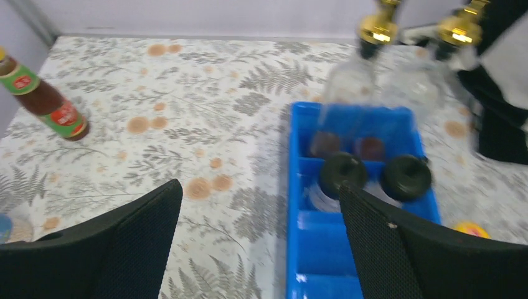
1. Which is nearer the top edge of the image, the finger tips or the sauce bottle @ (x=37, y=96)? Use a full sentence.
The sauce bottle @ (x=37, y=96) is nearer the top of the image than the finger tips.
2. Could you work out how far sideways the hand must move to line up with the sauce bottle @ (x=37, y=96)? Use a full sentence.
The side offset from the fingertips to the sauce bottle @ (x=37, y=96) works out to 33.5 cm to the left.
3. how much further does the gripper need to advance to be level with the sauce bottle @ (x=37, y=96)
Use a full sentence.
In the gripper's forward direction, the gap from the tips to the sauce bottle @ (x=37, y=96) measures 23.3 cm.
